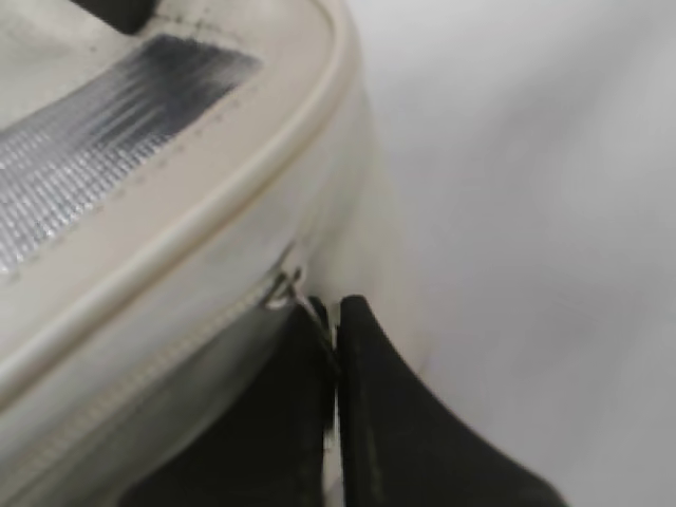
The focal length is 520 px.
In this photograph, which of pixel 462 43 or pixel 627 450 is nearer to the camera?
pixel 627 450

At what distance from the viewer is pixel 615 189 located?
179mm

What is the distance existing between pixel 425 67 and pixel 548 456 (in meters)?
0.157

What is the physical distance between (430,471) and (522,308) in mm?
120

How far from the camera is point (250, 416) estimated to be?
74 mm

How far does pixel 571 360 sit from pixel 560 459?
29 mm

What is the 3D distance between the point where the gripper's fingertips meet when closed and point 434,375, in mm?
61

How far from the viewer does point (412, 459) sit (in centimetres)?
6.3

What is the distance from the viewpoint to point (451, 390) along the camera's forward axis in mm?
165

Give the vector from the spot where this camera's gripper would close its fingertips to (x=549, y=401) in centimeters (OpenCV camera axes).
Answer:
(6.4, 2.5, 3.5)

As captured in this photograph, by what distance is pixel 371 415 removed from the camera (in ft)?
0.243

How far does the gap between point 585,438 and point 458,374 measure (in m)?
0.039

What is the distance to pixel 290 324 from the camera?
0.336 feet

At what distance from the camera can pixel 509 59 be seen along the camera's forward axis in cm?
21.4

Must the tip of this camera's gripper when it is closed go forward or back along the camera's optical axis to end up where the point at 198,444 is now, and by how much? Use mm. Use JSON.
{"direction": "back", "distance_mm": 53}

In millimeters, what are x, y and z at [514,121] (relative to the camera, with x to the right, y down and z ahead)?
(67, -43, 200)

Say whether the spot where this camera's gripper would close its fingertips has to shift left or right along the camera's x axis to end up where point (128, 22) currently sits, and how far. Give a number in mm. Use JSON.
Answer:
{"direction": "left", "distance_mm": 39}

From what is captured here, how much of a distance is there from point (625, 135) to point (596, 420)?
99 millimetres

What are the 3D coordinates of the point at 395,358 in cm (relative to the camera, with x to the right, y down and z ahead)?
(1.0, 2.2, 9.1)

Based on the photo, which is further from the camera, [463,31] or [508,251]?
[463,31]

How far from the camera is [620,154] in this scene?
18.4cm

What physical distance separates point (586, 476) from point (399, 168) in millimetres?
120

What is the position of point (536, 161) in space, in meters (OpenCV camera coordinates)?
(0.072, -0.027, 0.191)

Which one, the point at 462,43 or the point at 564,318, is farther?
the point at 462,43

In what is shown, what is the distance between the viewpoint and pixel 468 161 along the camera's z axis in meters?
0.199
